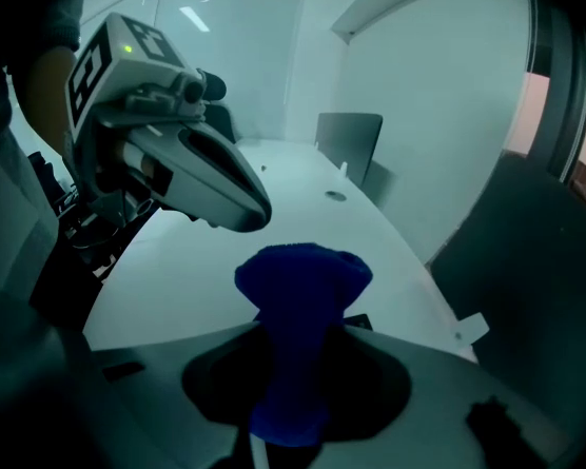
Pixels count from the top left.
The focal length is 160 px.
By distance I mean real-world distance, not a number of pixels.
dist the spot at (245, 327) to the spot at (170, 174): 9.4cm.
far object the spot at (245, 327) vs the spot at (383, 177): The spot at (383, 177).
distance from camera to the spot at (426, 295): 21.8cm.
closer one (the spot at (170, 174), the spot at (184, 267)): The spot at (170, 174).
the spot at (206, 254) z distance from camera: 25.5cm.
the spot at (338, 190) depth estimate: 51.4cm.
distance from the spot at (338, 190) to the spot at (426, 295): 39.9cm.
